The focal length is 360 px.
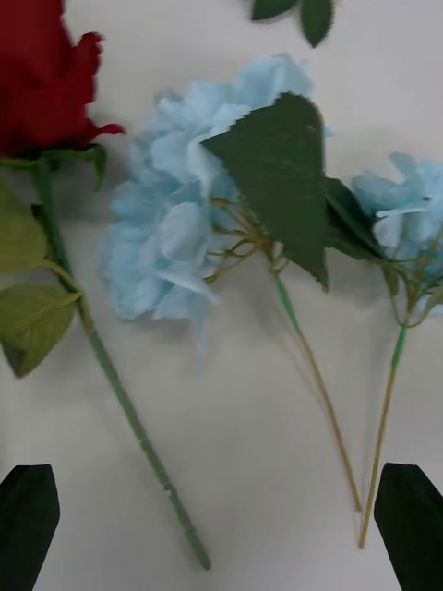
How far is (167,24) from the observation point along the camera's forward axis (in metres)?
0.23

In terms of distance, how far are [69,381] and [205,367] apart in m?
0.08

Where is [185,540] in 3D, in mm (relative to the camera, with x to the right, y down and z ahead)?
(-21, 150, 219)

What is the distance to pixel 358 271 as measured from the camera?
28.8 cm

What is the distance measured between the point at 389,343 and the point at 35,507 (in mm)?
283

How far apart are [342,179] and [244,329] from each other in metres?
0.15

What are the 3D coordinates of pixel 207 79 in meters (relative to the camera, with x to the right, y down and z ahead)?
(-0.008, -0.142, 0.236)

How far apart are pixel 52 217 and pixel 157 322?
8.2 cm

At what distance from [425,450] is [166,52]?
1.217 feet

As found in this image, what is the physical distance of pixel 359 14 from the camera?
29.9 cm

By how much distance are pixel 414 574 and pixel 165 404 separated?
15.5 centimetres

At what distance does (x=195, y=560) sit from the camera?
0.22 meters

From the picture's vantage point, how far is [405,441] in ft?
1.00

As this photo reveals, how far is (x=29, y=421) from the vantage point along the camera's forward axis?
0.19m

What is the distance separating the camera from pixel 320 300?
270 mm

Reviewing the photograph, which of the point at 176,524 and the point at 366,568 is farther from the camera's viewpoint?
the point at 366,568

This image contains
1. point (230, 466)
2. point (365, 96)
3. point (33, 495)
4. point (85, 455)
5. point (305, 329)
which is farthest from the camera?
point (365, 96)

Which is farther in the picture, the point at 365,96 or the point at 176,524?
the point at 365,96

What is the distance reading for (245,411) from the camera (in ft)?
0.79

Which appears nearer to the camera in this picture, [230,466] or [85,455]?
[85,455]

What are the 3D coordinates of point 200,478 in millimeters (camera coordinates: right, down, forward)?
(-12, 114, 225)

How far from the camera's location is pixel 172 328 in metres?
0.22

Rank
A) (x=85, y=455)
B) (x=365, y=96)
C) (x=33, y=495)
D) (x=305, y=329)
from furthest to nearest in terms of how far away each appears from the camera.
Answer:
(x=365, y=96), (x=305, y=329), (x=85, y=455), (x=33, y=495)
